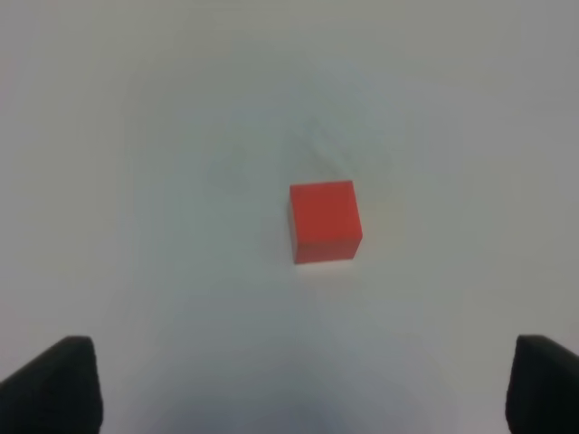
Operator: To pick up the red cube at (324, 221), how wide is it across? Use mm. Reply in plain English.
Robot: For the red cube at (324, 221), the width is 40 mm.
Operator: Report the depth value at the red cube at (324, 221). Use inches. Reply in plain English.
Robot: Looking through the camera, the red cube at (324, 221) is about 13.0 in away.
